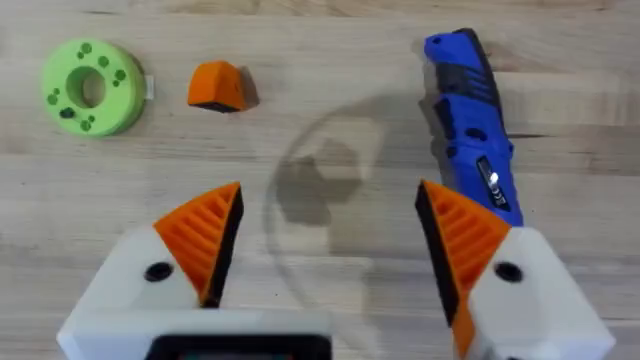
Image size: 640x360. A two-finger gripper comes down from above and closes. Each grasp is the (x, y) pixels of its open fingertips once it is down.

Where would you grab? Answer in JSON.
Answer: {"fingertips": [[430, 136], [506, 118]]}

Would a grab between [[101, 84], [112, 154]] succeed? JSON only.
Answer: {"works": true}

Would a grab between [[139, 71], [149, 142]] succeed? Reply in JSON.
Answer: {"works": false, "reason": "finger_hits_object"}

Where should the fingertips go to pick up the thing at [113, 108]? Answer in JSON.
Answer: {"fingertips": [[99, 87], [106, 32]]}

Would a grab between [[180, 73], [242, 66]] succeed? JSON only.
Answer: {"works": true}

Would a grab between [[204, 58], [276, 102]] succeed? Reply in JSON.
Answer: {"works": false, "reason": "slips"}

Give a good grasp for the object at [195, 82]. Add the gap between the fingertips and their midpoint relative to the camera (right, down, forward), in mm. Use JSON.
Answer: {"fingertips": [[180, 59], [250, 107]], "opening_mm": 66, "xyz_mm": [-86, -72, 288]}

